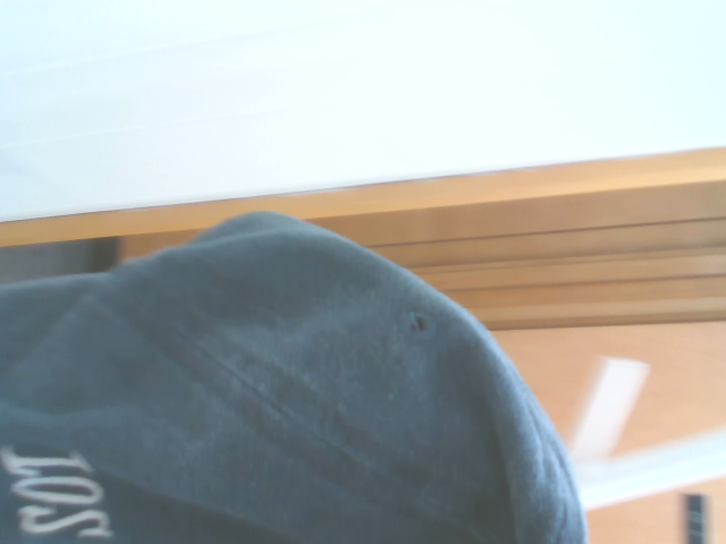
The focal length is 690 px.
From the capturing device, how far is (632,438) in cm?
153.3

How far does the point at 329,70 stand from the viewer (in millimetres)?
583

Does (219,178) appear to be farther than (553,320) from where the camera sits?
No

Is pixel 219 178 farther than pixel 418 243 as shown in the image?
No

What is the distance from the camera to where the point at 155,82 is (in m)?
0.597

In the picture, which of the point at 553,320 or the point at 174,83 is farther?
the point at 553,320

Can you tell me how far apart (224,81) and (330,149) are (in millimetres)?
127

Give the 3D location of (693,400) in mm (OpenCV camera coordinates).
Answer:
(720, 296, 1520)

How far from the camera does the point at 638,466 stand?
1.196 feet

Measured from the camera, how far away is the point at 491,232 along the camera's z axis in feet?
6.087

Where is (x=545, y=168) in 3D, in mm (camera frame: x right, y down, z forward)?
(174, -94, 665)

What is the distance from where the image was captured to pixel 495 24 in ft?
1.866

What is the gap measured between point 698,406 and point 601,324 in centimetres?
26.8

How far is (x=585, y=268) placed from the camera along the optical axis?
173.0cm

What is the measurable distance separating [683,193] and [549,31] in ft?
4.464

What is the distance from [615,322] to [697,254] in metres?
0.267

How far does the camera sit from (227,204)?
750mm

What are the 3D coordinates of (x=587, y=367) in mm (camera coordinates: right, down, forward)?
(513, 236, 1597)

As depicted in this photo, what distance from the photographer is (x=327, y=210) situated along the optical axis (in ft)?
2.386

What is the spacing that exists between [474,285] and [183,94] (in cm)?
128.3

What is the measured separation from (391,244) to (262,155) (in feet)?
4.127
